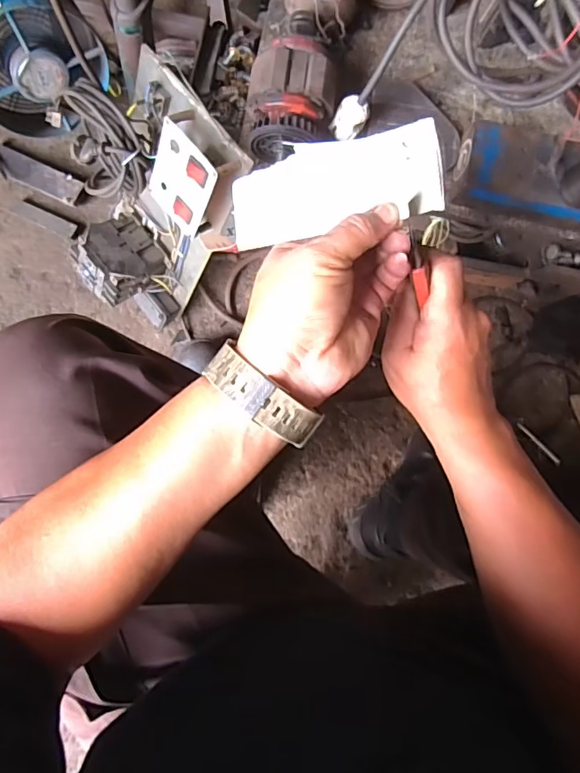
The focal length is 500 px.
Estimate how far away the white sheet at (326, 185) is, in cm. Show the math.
Edge pixels: (233, 207), (442, 164)
Actual size: about 13.9 cm
Size in the image = sqrt((442 - 233)^2 + (207 - 164)^2) = 213 px
Depth = focal length * actual size / size in the image = 500 * 13.9 / 213 = 32.6 cm
